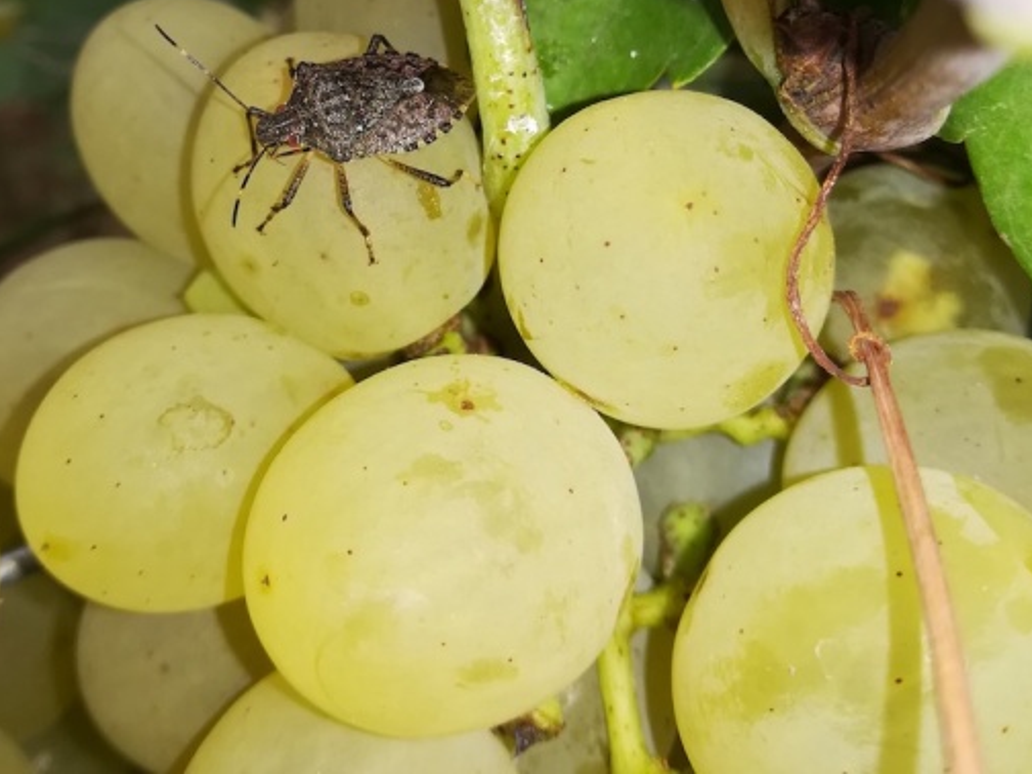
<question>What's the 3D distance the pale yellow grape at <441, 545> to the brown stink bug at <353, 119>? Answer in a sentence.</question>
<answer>The Euclidean distance from the pale yellow grape at <441, 545> to the brown stink bug at <353, 119> measures 3.0 centimetres.</answer>
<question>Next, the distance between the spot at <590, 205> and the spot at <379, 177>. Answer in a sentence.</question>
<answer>The spot at <590, 205> and the spot at <379, 177> sit about 1.5 centimetres from each other.</answer>
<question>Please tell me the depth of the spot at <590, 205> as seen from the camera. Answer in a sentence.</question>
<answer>The depth of the spot at <590, 205> is 12.3 centimetres.</answer>
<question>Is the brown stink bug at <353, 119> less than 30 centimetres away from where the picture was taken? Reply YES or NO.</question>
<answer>YES</answer>
